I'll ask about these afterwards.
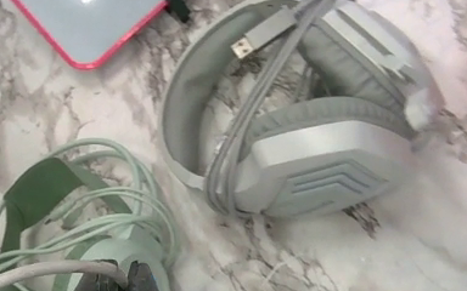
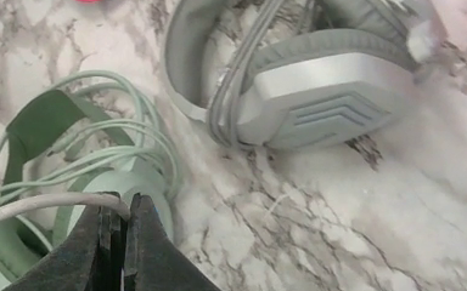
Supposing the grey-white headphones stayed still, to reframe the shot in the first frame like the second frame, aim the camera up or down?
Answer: down
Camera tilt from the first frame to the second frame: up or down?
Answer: down
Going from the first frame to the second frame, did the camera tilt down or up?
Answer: down
